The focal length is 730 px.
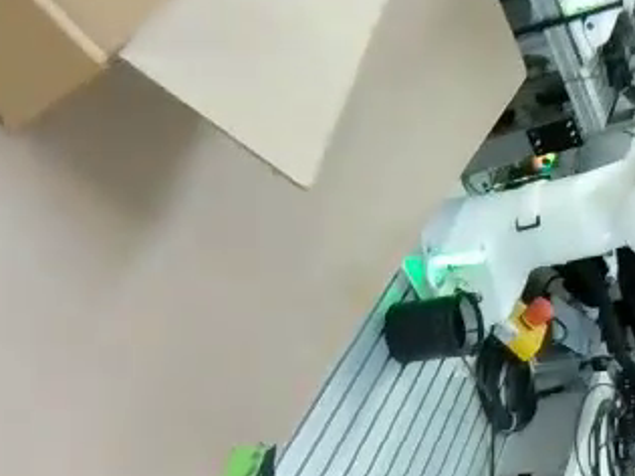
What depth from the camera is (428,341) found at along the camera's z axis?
0.865 metres

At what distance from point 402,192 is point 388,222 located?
44 mm

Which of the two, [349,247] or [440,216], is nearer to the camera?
[349,247]

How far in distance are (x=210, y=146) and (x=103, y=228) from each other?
4.65 inches

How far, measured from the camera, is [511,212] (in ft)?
2.943

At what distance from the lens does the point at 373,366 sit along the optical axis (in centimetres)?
86.2

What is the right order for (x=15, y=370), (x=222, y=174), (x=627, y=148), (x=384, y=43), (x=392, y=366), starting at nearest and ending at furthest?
(x=15, y=370), (x=222, y=174), (x=384, y=43), (x=392, y=366), (x=627, y=148)

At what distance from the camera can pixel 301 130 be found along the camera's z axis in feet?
1.363

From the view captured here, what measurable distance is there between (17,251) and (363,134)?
376 millimetres

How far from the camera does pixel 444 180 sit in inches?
31.10

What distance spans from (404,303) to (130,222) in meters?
0.509

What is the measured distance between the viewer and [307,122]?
0.421 metres

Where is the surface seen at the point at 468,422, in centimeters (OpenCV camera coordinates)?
(21.0, 25.9, 99.0)

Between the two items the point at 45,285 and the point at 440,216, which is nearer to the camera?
the point at 45,285

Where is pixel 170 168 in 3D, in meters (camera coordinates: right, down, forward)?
(-0.102, -0.048, 0.499)

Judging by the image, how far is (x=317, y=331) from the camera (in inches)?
22.77

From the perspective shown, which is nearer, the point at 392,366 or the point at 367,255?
the point at 367,255

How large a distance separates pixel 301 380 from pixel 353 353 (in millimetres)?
298

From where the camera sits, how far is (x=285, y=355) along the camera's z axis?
0.544m

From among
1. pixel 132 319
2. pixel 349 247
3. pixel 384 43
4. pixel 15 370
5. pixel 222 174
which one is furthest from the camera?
pixel 384 43

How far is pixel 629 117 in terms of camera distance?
74.57 inches

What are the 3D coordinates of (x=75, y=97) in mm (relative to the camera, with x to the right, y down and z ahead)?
(-156, -90, 448)

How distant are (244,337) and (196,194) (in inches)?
4.21
